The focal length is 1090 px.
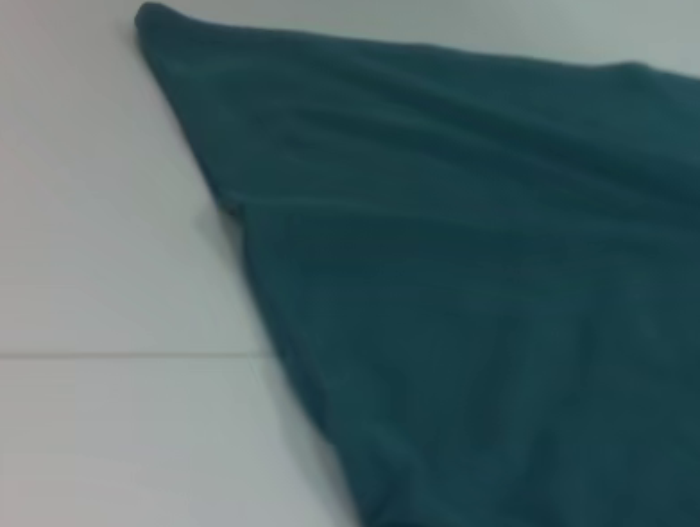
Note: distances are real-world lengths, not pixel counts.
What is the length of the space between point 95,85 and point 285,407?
251 mm

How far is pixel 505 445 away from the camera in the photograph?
1.102ft

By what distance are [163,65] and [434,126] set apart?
0.453 feet

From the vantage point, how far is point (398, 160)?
51.3 cm

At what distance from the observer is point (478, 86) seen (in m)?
0.626

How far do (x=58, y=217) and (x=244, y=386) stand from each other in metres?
0.116

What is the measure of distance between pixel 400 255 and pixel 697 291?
0.130 metres

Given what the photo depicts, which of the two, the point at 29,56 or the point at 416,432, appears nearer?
the point at 416,432

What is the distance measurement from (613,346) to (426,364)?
8.0 cm

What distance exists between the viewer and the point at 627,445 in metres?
0.347

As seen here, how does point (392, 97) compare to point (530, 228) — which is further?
point (392, 97)

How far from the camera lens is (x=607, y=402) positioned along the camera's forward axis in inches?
14.51

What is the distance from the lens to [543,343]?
1.297ft

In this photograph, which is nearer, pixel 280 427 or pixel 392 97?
pixel 280 427

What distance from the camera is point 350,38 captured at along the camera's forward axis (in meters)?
0.651

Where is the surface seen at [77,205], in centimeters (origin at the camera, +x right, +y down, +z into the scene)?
(-10.4, -2.2, 42.5)

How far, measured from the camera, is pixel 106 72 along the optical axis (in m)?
0.546

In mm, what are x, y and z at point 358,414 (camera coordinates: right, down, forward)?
(3, 47, 337)

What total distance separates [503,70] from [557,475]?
0.384m

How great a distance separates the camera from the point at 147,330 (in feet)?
1.187

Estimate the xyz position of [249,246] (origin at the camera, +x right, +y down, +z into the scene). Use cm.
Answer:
(-3.8, -0.6, 41.2)

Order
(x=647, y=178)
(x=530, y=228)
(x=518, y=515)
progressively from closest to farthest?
(x=518, y=515) → (x=530, y=228) → (x=647, y=178)

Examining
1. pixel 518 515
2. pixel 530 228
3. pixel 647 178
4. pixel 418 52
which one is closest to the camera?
pixel 518 515
